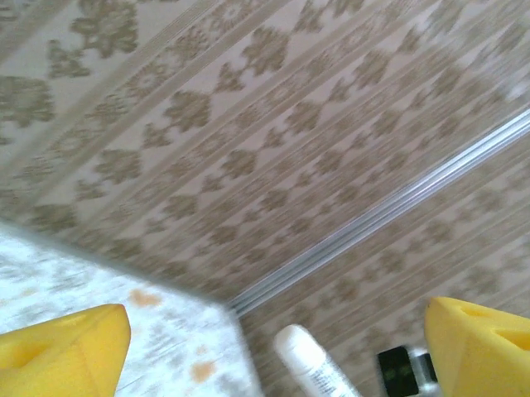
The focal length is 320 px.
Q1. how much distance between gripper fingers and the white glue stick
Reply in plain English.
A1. Right now, the white glue stick is 0.137m from the gripper tips.

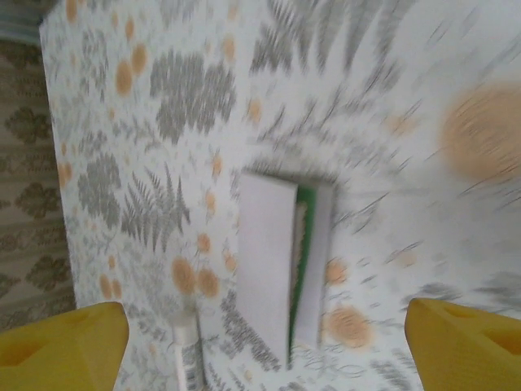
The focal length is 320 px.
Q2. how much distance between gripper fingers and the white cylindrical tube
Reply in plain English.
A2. Right now, the white cylindrical tube is 0.257m from the gripper tips.

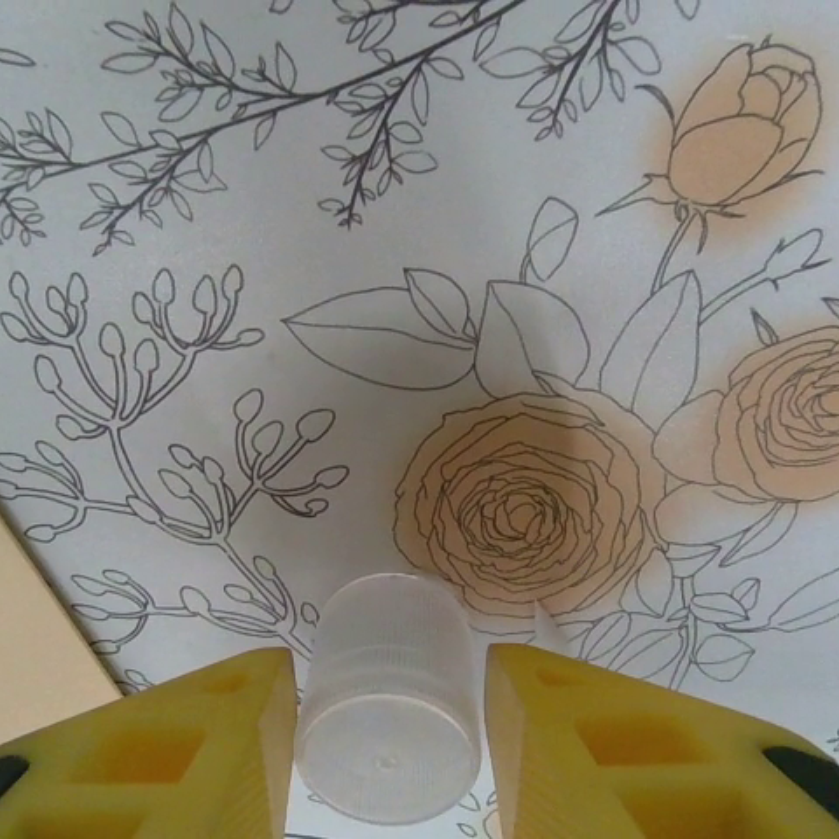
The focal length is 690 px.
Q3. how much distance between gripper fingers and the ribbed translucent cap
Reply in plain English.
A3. Right now, the ribbed translucent cap is 0.010m from the gripper tips.

